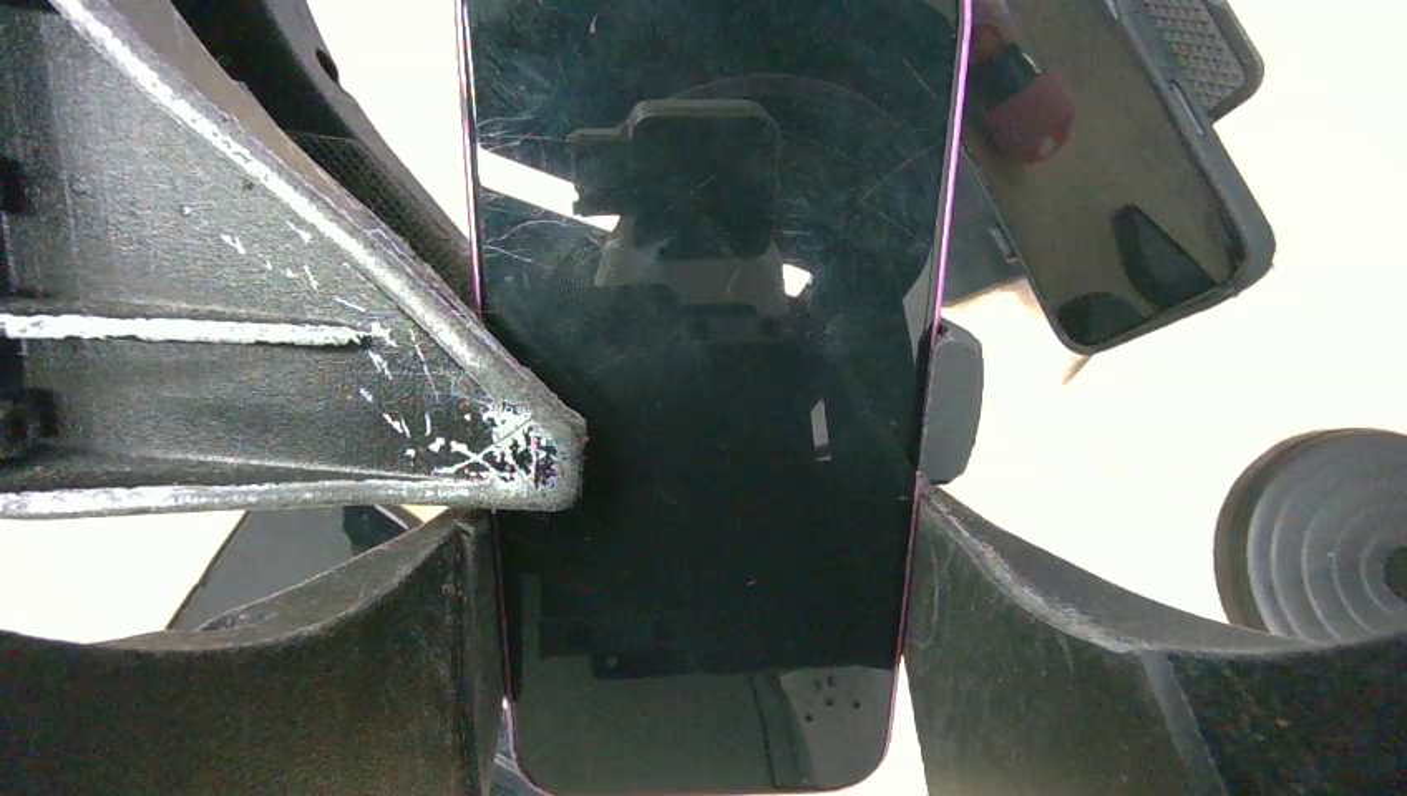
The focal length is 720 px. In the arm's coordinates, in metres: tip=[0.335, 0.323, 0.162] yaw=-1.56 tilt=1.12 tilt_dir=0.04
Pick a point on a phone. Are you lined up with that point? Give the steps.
Phone: at (712, 415)
Going straight down, the gripper lands at: (709, 483)
Error right in the image ≈ 0.003 m
Error up in the image ≈ 0.006 m
Image right, in the arm's axes = (cos(yaw), sin(yaw)) = (cos(-1.56), sin(-1.56)) = (0.011, -1.000)
Image up, in the arm's axes = (-sin(yaw), cos(yaw)) = (1.000, 0.011)
Move = error right × image right + error up × image up = 0.003 × (0.011, -1.000) + 0.006 × (1.000, 0.011) = (0.006, -0.003) m
Goal = tip + move = (0.335, 0.323) + (0.006, -0.003) = (0.341, 0.320) m
Distance to move = √(0.006² + (-0.003)²) = 0.007 m
Lined up (within 0.02 m)? 0.007 < 0.02, so yes
